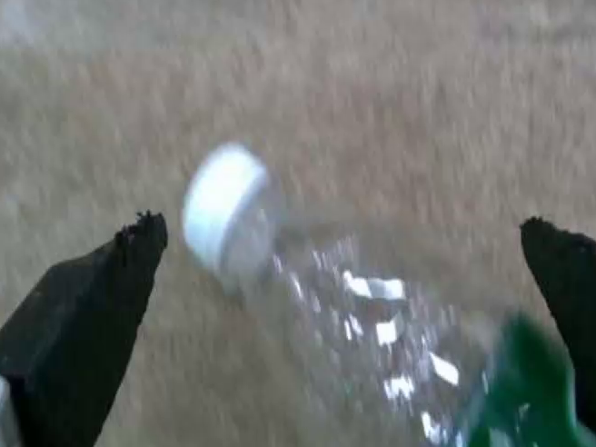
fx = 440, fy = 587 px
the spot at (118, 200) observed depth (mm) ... 178
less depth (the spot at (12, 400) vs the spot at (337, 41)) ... spot at (12, 400)
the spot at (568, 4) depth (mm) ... 224
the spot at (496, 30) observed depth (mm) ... 217
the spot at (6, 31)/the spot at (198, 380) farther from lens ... spot at (6, 31)
